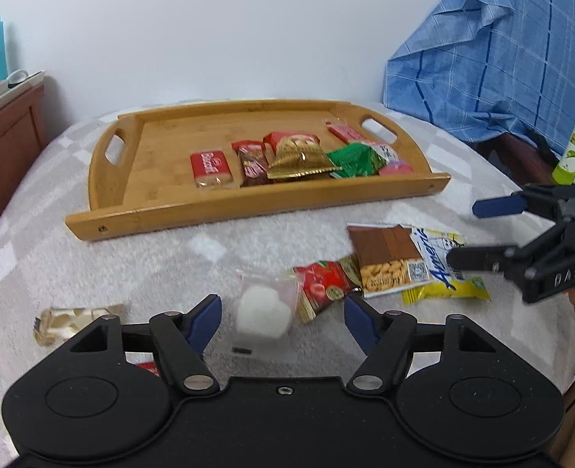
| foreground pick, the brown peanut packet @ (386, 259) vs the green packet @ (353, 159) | The brown peanut packet |
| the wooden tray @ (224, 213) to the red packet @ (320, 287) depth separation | 1.6 inches |
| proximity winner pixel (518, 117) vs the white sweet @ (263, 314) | The white sweet @ (263, 314) |
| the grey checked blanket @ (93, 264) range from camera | 7.4 inches |
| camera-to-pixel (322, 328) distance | 6.9 inches |
